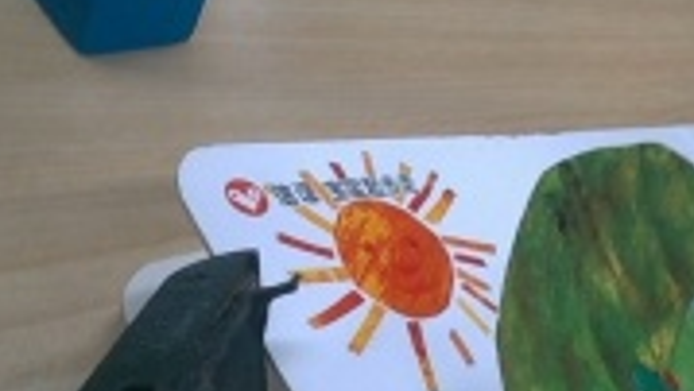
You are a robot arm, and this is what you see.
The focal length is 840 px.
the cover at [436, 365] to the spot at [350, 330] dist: 1.3 cm.
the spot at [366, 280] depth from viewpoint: 12.1 cm.
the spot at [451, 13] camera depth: 25.7 cm.
